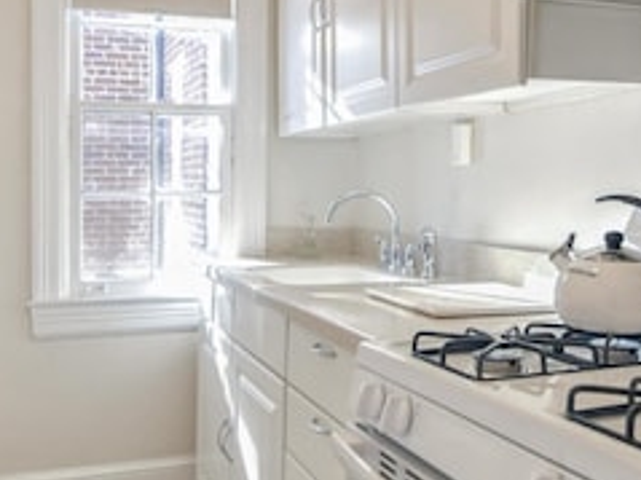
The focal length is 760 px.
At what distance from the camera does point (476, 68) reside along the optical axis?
1.55 meters

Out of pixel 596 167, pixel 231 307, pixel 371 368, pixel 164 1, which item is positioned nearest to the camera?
pixel 371 368

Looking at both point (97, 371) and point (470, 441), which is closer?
point (470, 441)

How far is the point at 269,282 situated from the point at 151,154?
3.38ft

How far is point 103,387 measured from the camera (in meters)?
2.87

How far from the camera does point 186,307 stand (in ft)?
9.58

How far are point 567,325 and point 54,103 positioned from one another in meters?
2.12

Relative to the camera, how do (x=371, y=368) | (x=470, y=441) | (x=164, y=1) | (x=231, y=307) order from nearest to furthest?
(x=470, y=441)
(x=371, y=368)
(x=231, y=307)
(x=164, y=1)

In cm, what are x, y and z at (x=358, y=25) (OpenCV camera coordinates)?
(11, -61, 210)

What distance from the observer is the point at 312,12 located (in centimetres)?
243

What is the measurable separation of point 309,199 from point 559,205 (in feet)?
4.52

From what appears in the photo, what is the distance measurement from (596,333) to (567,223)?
2.11 feet

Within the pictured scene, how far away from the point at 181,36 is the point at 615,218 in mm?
1911

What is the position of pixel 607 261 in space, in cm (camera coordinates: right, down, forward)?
(43, 3, 115)

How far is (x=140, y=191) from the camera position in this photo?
2.91m

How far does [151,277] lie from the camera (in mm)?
2936

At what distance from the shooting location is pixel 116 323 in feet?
9.33

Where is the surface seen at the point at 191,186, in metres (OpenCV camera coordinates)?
(-0.51, -0.22, 2.98)

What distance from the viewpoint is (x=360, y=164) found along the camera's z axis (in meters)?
2.98

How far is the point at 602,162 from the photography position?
5.43 ft

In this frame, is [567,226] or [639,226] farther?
[567,226]

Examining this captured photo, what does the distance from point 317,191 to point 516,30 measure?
168 centimetres

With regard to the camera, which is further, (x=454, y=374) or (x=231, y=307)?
(x=231, y=307)
